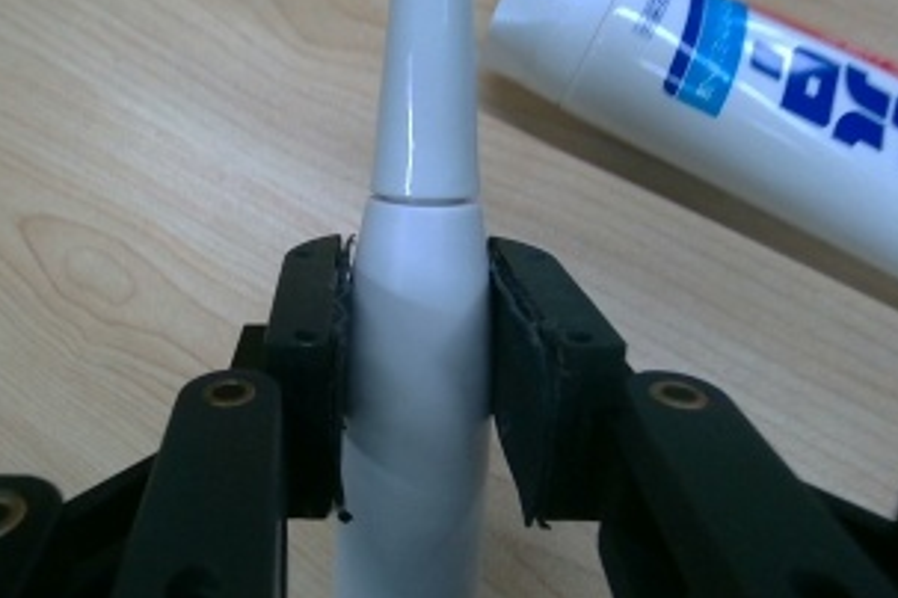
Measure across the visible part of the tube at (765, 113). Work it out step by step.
Actual size ~ 4.1 cm
Endpoints: (726, 191), (808, 31)
Apparent size = sqrt((808 - 726)**2 + (191 - 31)**2) = 180 px
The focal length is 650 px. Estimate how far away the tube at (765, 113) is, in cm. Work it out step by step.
Distance = focal length * actual size / apparent size = 650 * 4.1 / 180 = 14.8 cm
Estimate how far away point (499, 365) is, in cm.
9.2
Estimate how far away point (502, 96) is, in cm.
18.9
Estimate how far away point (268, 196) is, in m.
0.188
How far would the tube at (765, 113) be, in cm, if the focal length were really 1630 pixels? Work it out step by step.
Distance = focal length * actual size / apparent size = 1630 * 4.1 / 180 = 37.1 cm
